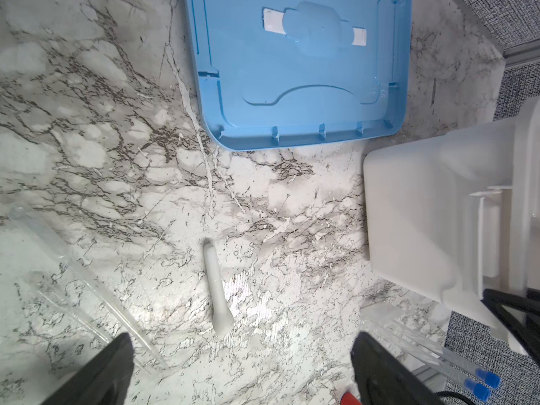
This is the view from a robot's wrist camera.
Suppose the image is a map with north at the bottom. Is the blue lid at pixel (302,66) north of the white pestle at pixel (222,318)?
[A] yes [B] no
B

With pixel rows counted downward from the top edge, which has the smaller row number, the white pestle at pixel (222,318) or the blue lid at pixel (302,66)?
[A] the white pestle [B] the blue lid
B

